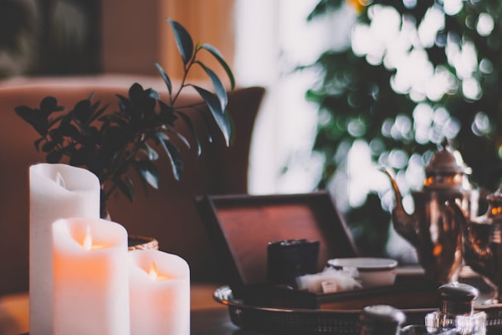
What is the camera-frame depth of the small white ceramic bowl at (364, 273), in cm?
118.3
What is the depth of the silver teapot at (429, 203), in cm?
130.9
